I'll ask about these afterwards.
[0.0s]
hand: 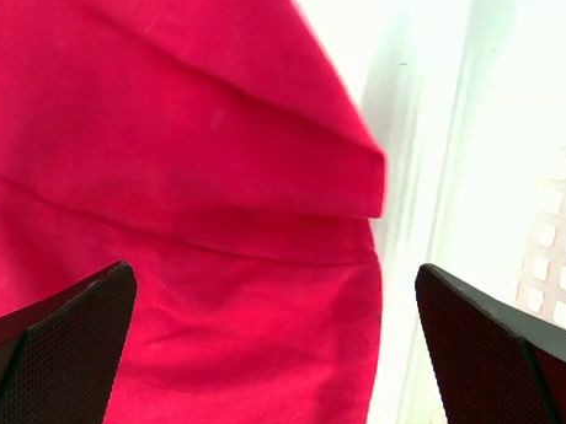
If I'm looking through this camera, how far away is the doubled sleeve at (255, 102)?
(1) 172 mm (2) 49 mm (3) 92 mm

1

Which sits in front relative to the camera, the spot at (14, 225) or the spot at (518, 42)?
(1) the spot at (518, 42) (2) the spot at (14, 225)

2

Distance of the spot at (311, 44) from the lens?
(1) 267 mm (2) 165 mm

2

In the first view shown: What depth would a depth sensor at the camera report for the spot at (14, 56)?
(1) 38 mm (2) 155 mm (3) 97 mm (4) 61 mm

2

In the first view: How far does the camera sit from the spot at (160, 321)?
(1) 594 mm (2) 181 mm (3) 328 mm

2

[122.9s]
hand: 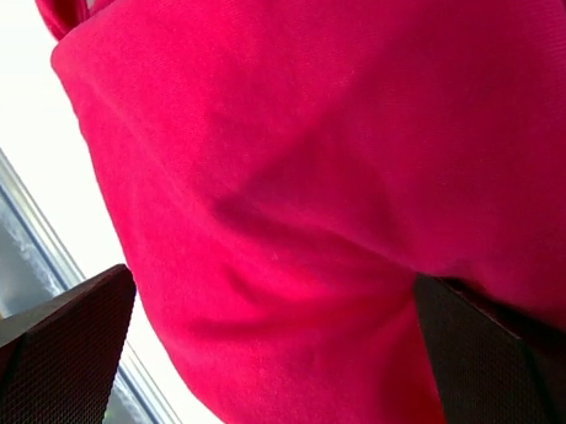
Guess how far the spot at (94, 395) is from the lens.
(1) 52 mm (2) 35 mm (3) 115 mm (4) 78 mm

3

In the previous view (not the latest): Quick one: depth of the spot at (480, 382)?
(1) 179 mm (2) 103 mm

2

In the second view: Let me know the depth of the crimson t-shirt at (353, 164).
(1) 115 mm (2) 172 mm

1

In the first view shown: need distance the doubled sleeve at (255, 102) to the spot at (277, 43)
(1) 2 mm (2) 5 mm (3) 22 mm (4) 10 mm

3

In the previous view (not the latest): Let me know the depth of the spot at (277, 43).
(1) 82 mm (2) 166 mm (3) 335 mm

2

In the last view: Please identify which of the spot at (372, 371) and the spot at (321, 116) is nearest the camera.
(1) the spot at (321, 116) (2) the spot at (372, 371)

1

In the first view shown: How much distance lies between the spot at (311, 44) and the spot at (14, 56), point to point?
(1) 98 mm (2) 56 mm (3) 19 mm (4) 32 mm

1

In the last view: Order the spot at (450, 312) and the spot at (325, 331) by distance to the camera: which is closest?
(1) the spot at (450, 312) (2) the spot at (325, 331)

1

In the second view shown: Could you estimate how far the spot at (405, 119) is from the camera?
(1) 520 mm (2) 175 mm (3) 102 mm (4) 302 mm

3

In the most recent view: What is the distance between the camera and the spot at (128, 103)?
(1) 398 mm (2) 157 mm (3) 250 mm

2

